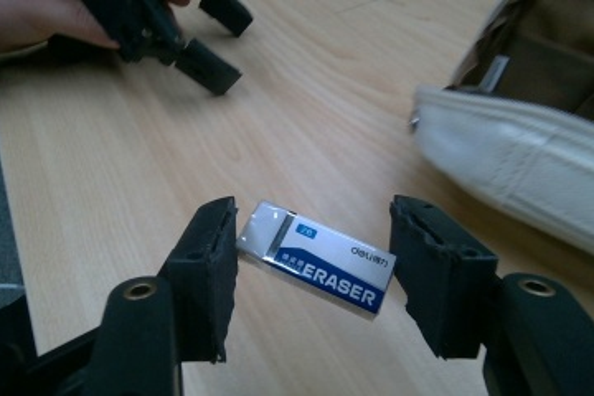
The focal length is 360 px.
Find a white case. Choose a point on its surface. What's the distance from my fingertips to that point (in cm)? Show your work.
Where the fingertips would meet: pixel (311, 218), depth ≈ 11.2 cm
White case: pixel (528, 164), depth ≈ 12.4 cm
Ahead = object depth - fingertip depth = 12.4 - 11.2 = 1.2 cm
Right of the fingertips ≈ 7.7 cm
Down from the fingertips ≈ -1.8 cm
Distance = sqrt(ahead^2 + right^2 + down^2) = sqrt(1.2^2 + 7.7^2 + (-1.8)^2) = 8.0 cm
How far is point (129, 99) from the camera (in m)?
0.26
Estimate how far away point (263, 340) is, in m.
0.16
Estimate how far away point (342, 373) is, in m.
0.15
